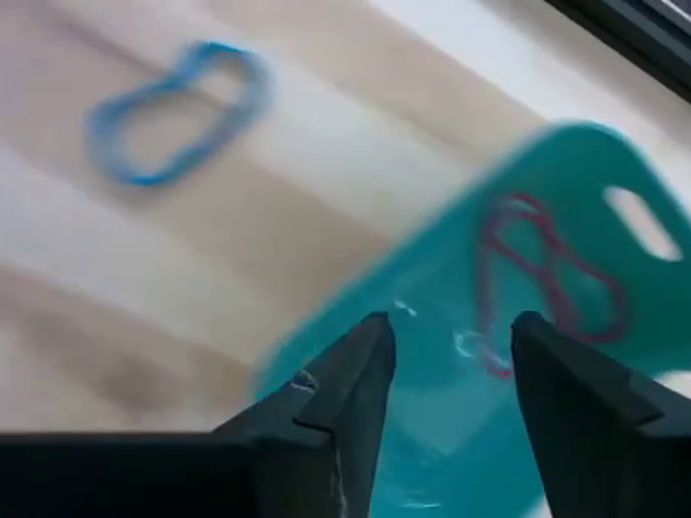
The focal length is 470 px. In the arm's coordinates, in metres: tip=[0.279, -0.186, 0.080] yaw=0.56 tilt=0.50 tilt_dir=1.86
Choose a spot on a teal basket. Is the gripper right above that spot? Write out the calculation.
Teal basket: at (457, 462)
Where the gripper would land: (409, 325)
Error right in the image ≈ 0.021 m
Error up in the image ≈ -0.057 m
Image right, in the arm's axes = (cos(yaw), sin(yaw)) = (cos(0.56), sin(0.56)) = (0.847, 0.531)
Image up, in the arm's axes = (-sin(yaw), cos(yaw)) = (-0.531, 0.847)
Move = error right * image right + error up * image up = 0.021 * (0.847, 0.531) + (-0.057) * (-0.531, 0.847) = (0.048, -0.037) m
New position = tip + move = (0.279, -0.186) + (0.048, -0.037) = (0.327, -0.223) m
Length of the move = sqrt(0.048^2 + (-0.037)^2) = 0.061 m
Lined up (within 0.02 m)? 0.061 >= 0.02, so no
